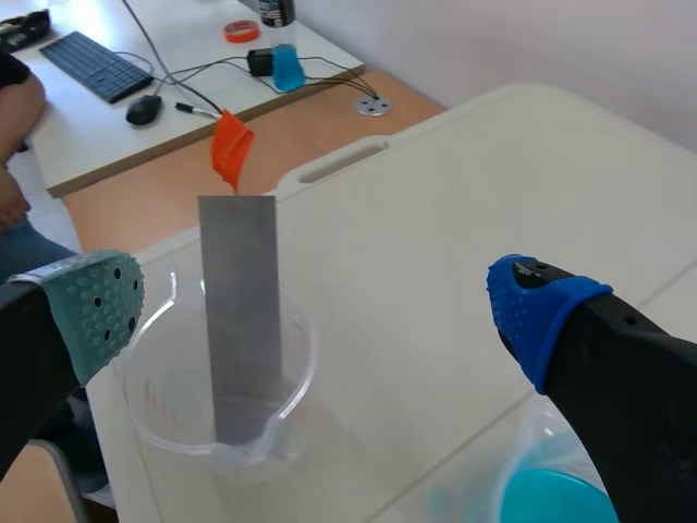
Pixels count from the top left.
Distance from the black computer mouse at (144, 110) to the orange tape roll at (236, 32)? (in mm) 379
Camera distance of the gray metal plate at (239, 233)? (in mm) 220
